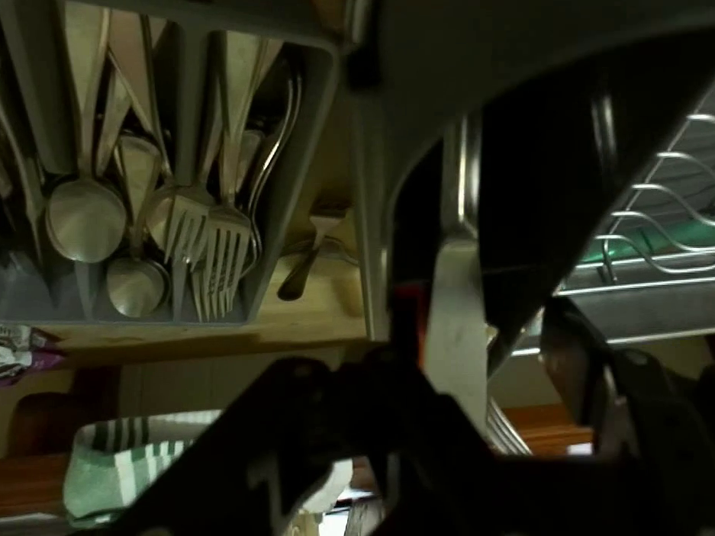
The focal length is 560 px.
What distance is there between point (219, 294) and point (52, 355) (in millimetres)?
234

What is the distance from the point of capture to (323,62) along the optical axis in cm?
23.8

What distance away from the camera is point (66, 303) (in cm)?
43.4

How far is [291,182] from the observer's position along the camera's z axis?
1.007 feet

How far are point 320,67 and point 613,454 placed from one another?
193 millimetres

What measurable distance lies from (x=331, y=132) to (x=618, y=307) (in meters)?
0.253

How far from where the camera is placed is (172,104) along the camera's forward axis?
28.6 cm

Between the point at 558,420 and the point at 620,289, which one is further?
the point at 558,420

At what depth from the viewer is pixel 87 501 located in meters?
0.480

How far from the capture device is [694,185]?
344 millimetres

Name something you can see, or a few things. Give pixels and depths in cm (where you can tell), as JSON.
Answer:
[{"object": "butter knife", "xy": [455, 322], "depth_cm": 18.0}, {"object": "fork", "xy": [510, 435]}]

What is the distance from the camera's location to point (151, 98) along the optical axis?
0.276 m

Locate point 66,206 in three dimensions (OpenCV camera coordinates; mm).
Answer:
(-164, -35, 323)

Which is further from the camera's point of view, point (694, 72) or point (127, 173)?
point (127, 173)

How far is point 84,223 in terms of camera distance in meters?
0.337

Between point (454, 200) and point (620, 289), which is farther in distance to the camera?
point (620, 289)

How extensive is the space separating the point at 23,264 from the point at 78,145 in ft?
0.555

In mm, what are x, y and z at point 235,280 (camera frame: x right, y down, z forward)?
(-84, 8, 388)
